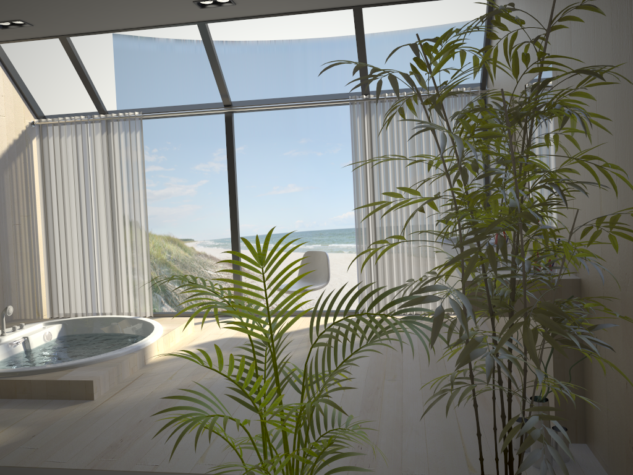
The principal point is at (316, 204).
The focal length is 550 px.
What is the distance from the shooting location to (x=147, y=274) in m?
5.56

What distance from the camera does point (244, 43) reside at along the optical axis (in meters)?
15.5

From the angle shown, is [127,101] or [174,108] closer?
[174,108]

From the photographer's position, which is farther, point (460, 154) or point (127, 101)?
point (127, 101)

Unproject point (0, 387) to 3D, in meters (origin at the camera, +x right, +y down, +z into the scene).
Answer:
(-2.02, 1.17, 3.50)

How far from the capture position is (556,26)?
1.51 metres

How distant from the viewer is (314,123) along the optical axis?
51.3 feet

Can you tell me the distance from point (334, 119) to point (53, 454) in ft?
44.4

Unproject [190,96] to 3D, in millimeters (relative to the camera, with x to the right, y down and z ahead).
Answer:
(-3498, -3000, 15142)

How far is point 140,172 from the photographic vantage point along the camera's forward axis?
551 centimetres

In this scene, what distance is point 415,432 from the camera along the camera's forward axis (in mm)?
2750

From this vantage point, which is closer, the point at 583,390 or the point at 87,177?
the point at 583,390

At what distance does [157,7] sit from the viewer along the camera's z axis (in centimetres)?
438

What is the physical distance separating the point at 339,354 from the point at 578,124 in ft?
7.98

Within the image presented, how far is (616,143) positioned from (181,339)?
149 inches

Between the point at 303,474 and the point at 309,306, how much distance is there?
47.1 ft

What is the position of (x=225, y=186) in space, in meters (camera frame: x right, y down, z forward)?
(-2.56, -0.51, 15.46)

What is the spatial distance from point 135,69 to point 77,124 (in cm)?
963

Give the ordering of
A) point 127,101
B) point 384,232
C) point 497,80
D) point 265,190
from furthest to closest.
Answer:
point 265,190 > point 127,101 > point 384,232 > point 497,80

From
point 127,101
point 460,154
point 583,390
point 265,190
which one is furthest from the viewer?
point 265,190

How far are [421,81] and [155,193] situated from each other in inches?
557

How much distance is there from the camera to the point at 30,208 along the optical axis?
220 inches

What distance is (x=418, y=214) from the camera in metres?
5.10
